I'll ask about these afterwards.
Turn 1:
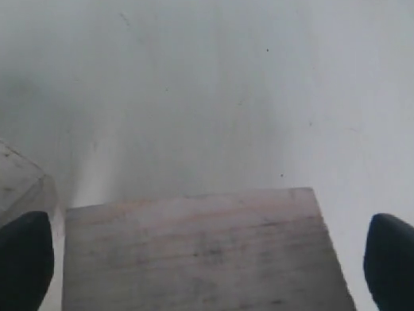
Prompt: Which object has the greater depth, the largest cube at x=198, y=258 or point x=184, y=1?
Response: point x=184, y=1

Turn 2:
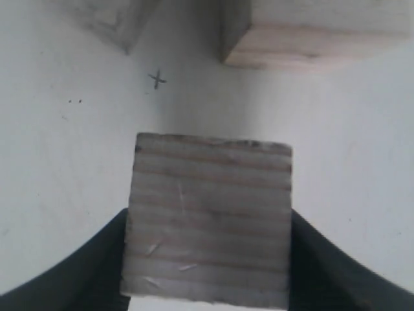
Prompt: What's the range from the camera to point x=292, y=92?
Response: 17 centimetres

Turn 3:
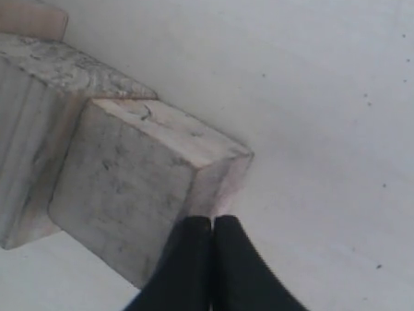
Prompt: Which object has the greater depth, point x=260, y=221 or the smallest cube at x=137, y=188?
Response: point x=260, y=221

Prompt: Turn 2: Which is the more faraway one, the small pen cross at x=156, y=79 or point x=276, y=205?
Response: the small pen cross at x=156, y=79

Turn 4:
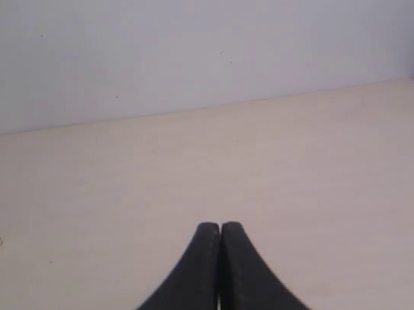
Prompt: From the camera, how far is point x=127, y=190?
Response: 48 centimetres

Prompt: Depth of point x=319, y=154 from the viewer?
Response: 50 centimetres

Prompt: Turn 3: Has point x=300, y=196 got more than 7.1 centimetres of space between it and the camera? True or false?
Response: true

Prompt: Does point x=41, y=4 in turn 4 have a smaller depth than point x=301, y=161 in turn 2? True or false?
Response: false

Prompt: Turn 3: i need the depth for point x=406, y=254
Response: 13 centimetres

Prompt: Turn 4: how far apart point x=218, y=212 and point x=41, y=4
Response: 42 centimetres

